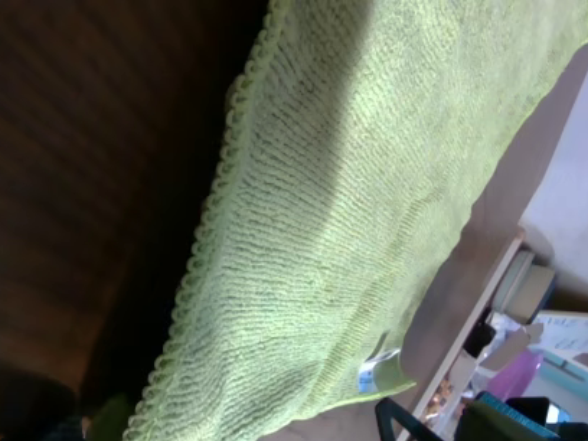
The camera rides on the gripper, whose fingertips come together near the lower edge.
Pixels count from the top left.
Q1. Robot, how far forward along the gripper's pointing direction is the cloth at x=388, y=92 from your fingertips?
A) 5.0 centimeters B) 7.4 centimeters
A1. B) 7.4 centimeters

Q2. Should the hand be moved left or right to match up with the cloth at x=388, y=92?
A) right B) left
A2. A) right

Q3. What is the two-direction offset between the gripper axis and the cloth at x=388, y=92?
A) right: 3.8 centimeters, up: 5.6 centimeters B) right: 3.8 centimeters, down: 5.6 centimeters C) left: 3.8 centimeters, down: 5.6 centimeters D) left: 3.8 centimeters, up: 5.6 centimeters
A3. A) right: 3.8 centimeters, up: 5.6 centimeters

